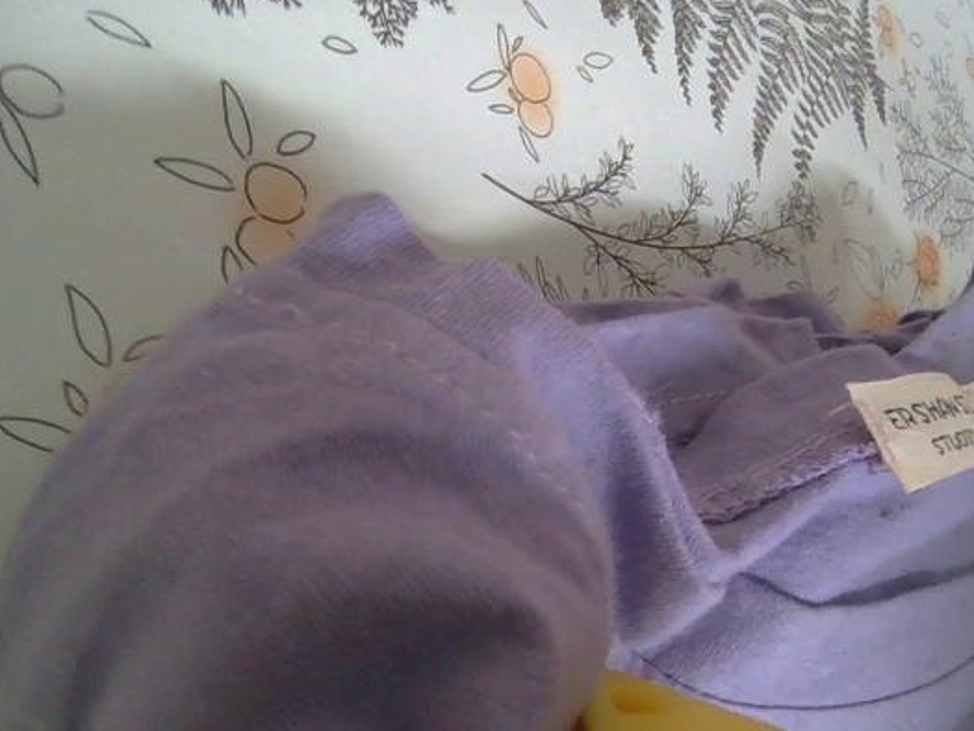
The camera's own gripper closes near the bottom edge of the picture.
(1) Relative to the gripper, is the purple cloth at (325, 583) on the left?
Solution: Yes.
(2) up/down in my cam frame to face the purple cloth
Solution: Up.
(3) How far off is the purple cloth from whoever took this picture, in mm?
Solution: About 65 mm.
